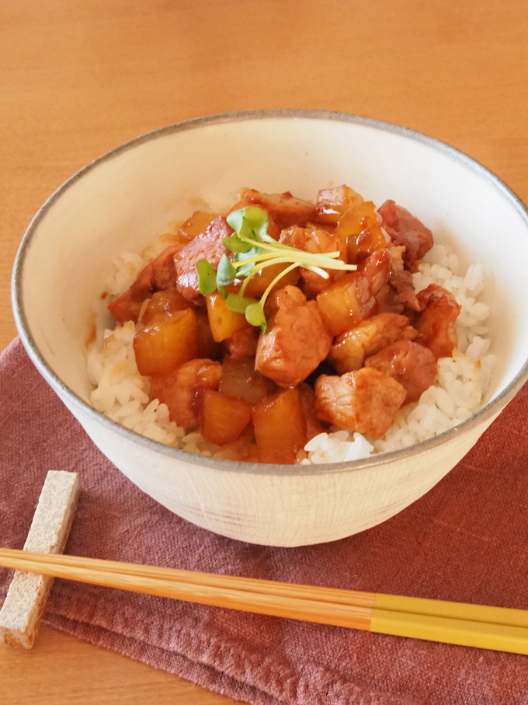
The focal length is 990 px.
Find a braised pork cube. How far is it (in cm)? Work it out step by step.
Location: (292, 339)
Opposite edges: (283, 386), (300, 289)
Size in pixels = √((300 - 283)² + (386 - 289)²) = 98 px
Actual size ≈ 2.7 cm
Depth = focal length · actual size / size in pixels = 990 · 2.7 / 98 = 27.3 cm
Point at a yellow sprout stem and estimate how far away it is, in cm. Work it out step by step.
Location: (301, 259)
Opposite edges: (233, 262), (356, 266)
Size in pixels = √((356 - 233)² + (266 - 262)²) = 123 px
Actual size ≈ 3.4 cm
Depth = focal length · actual size / size in pixels = 990 · 3.4 / 123 = 27.4 cm
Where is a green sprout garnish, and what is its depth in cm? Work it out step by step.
Location: (256, 260)
Opposite edges: (199, 274), (337, 251)
Size in pixels = √((337 - 199)² + (274 - 251)²) = 140 px
Actual size ≈ 3.9 cm
Depth = focal length · actual size / size in pixels = 990 · 3.9 / 140 = 27.6 cm
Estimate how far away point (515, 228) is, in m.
0.286
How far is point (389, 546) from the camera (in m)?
0.280
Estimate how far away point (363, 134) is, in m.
0.323
